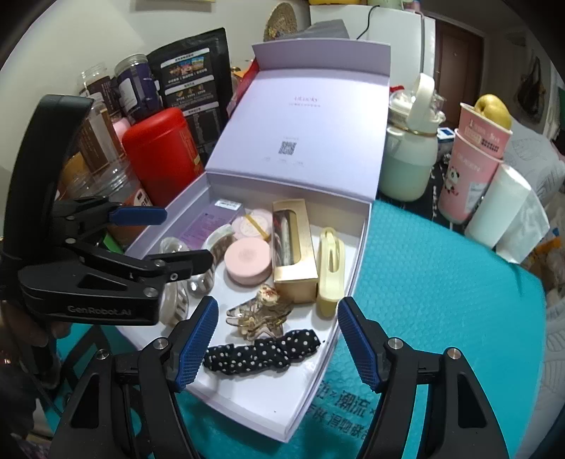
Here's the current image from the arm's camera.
**Question:** Straight-line distance, the dotted scrunchie @ (262, 350) to the bench @ (442, 282)? (Unit: cm)
**Answer:** 20.6 centimeters

**Question:** Straight-line distance, the surface at (207, 121) to the surface at (382, 187)? (Unit: cm)
**Answer:** 29.9 centimeters

**Question:** Straight-line distance, the surface at (141, 100) to the surface at (180, 244)? (Unit: cm)
**Answer:** 23.5 centimeters

**Question:** Straight-line distance, the surface at (375, 380) to the surface at (206, 134)? (Unit: cm)
**Answer:** 38.4 centimeters

**Question:** Is it the case that the dotted scrunchie @ (262, 350) is closer to the camera than the bench @ (442, 282)? Write 1 for yes and 0 for no.
**Answer:** 1

